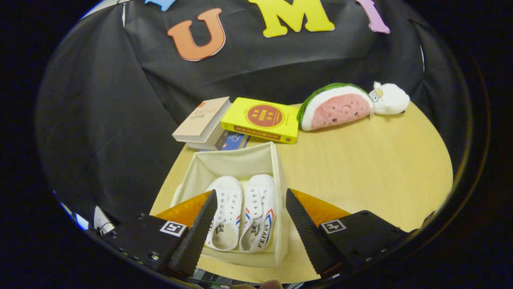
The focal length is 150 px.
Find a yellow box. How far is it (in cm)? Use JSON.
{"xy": [259, 118], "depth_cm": 51.9}
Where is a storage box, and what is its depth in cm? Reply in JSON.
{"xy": [242, 162], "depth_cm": 33.3}
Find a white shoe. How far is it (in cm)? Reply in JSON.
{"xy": [261, 213], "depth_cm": 25.6}
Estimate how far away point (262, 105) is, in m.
0.57
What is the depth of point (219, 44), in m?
0.62
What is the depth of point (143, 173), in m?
0.66
